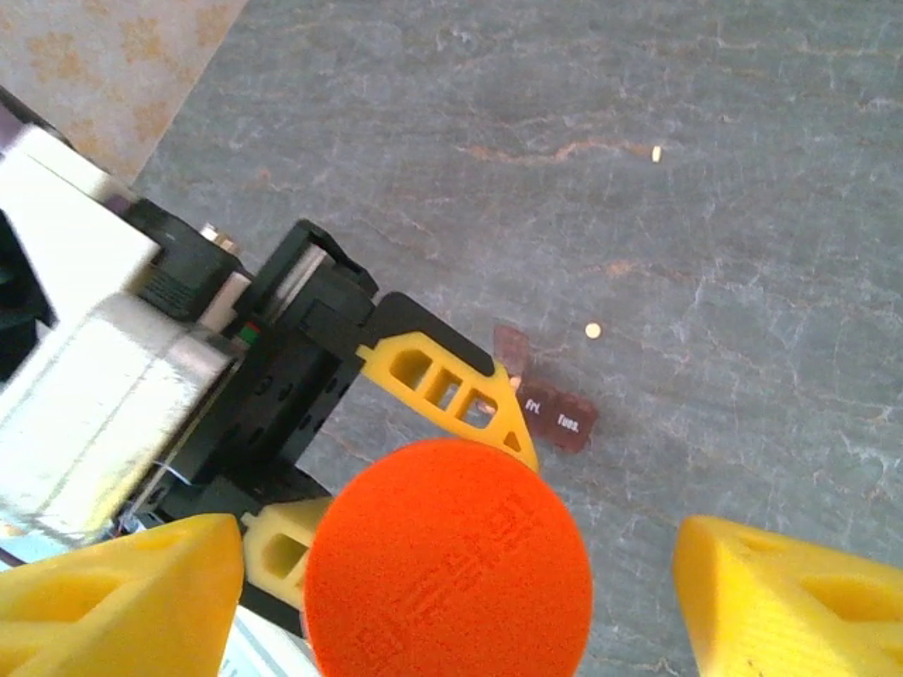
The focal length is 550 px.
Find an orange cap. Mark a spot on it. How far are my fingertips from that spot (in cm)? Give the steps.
Where the fingertips would meet: pixel (459, 541), depth ≈ 9.3 cm
Orange cap: pixel (449, 563), depth ≈ 8.8 cm
Forward = object depth - fingertip depth = 8.8 - 9.3 = -0.5 cm
Right of the fingertips ≈ -0.2 cm
Down from the fingertips ≈ 0.2 cm
Distance = √(forward² + right² + down²) = √((-0.5)² + (-0.2)² + 0.2²) = 0.6 cm
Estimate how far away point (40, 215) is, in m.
0.098
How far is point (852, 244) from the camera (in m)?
0.373
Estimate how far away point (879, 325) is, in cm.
35.9
